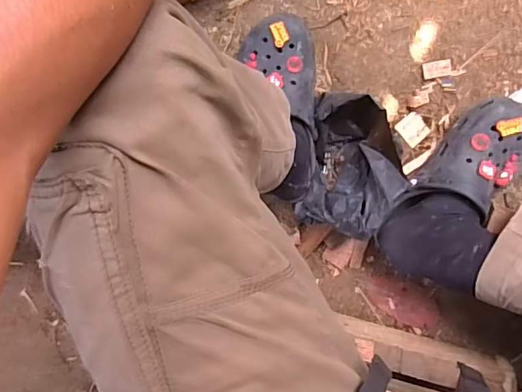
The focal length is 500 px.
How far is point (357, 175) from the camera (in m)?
0.582
